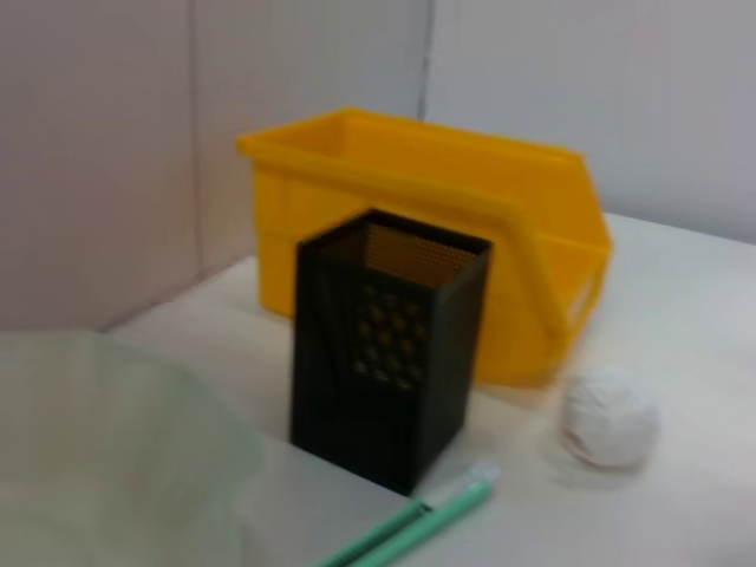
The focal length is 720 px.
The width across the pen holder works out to 9.3 cm.
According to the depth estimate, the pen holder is 30.6 cm from the camera.
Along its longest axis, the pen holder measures 13.2 cm.
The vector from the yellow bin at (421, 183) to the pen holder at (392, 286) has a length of 10.6 cm.
